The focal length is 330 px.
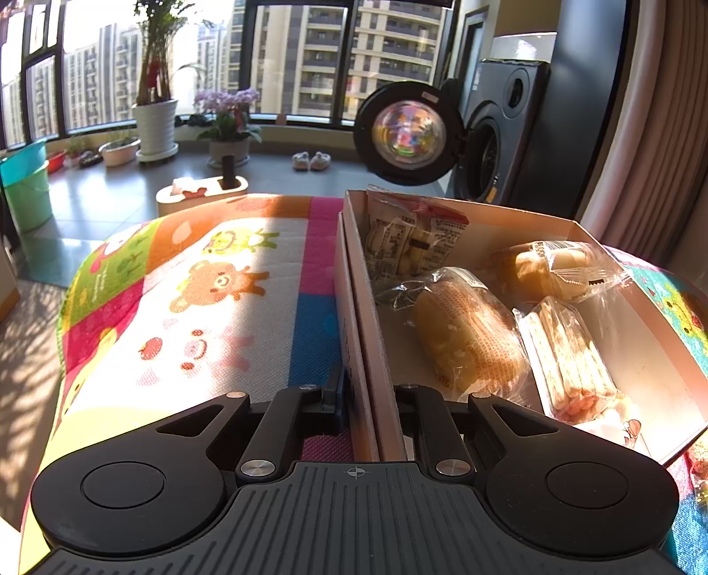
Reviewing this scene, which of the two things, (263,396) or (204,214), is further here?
(204,214)

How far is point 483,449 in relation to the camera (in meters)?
0.073

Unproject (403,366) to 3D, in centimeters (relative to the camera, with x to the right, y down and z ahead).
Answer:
(2.5, 3.8, 16.8)

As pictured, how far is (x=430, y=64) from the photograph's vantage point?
1.875 m

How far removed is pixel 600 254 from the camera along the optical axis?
0.180 metres

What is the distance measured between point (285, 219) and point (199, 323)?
136mm

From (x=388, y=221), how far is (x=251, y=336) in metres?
0.106

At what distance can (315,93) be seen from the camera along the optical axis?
201.5 centimetres

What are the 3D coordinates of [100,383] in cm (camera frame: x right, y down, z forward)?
(-15.6, 5.6, 15.4)

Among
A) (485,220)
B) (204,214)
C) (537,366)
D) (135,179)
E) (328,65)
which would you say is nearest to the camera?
(537,366)

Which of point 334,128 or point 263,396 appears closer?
point 263,396

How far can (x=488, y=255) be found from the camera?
0.222 meters

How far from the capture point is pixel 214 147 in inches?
68.93

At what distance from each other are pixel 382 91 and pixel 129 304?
53.09 inches

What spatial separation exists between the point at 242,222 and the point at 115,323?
0.641ft

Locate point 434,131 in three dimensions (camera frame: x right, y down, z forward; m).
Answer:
(0.355, -0.723, 1.343)

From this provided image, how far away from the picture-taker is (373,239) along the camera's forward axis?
7.87 inches

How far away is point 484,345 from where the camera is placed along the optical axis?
151 millimetres

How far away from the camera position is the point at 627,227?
520mm

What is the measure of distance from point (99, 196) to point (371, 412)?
6.796 feet

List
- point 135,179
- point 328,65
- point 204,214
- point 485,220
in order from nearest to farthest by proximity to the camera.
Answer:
point 485,220
point 204,214
point 135,179
point 328,65

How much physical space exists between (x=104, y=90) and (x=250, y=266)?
3082 mm

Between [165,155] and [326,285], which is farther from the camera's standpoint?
[165,155]
